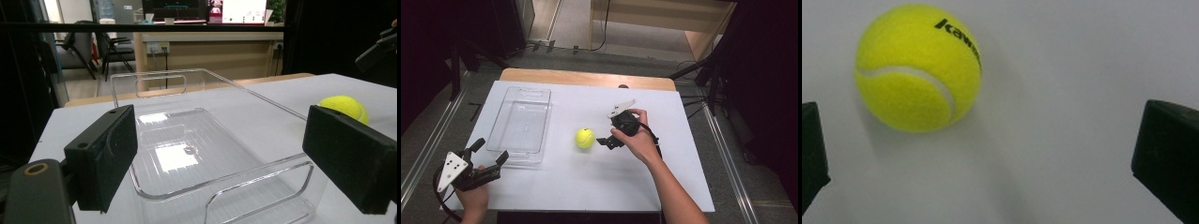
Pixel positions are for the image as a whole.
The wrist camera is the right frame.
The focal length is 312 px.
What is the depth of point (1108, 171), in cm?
17.9
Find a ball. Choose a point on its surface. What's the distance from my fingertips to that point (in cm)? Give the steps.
Where the fingertips would meet: at (980, 141), depth ≈ 11.2 cm
Ball: at (917, 66), depth ≈ 13.5 cm
Forward = object depth - fingertip depth = 13.5 - 11.2 = 2.3 cm
Right of the fingertips ≈ -2.6 cm
Down from the fingertips ≈ -3.1 cm
Straight-line distance = √(forward² + right² + down²) = √(2.3² + (-2.6)² + (-3.1)²) = 4.7 cm
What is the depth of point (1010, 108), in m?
0.194
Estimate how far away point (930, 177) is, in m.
0.180
